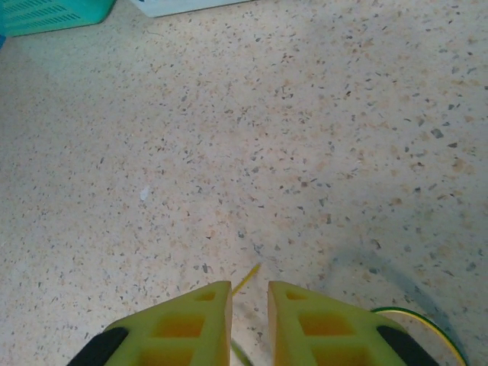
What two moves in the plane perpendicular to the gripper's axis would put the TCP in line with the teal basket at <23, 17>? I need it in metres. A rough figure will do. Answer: left by 0.26, up by 0.10
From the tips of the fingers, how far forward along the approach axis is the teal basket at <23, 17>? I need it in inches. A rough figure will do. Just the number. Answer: 13
